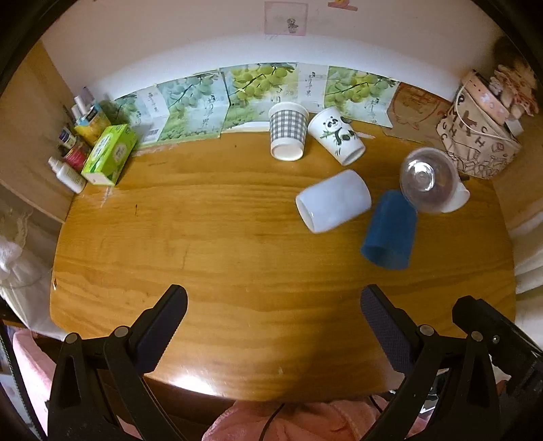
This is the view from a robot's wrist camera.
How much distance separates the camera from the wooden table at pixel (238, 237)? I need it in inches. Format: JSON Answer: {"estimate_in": 11.7}
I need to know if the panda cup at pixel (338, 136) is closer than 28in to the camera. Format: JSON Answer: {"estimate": true}
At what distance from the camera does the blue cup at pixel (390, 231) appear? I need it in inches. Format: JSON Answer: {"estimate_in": 9.0}
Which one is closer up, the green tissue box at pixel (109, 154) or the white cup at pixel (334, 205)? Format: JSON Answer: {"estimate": "white cup"}
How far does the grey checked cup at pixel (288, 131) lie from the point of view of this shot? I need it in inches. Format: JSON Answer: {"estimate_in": 11.6}
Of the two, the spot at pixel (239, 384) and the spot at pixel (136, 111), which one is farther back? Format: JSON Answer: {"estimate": "spot at pixel (136, 111)"}
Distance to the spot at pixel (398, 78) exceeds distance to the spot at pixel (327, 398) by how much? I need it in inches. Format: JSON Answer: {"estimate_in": 3.1}
